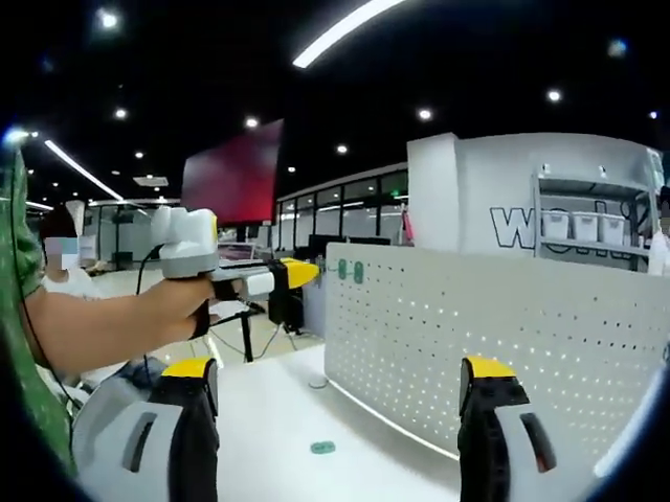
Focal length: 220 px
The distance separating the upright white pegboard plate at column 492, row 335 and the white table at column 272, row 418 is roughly 0.4 m.
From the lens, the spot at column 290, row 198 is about 5.9 m away.
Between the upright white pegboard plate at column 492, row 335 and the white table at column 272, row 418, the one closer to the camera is the upright white pegboard plate.
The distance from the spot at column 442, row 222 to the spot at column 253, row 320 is 2.8 m.
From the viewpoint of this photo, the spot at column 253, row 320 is 2.9 m away.
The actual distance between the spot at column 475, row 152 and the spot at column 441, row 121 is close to 0.6 m.
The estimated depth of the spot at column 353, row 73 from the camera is 1.7 m.
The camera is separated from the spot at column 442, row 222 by 2.4 m.
